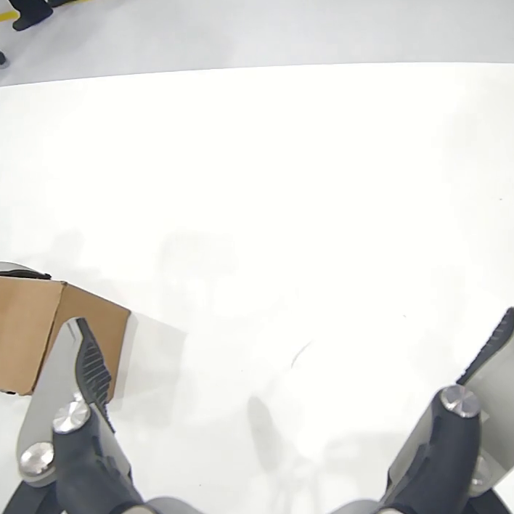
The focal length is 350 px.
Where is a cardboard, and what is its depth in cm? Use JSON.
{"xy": [15, 319], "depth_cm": 24.0}
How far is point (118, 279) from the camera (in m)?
0.331
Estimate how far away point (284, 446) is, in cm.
25.0
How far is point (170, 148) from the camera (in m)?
0.368
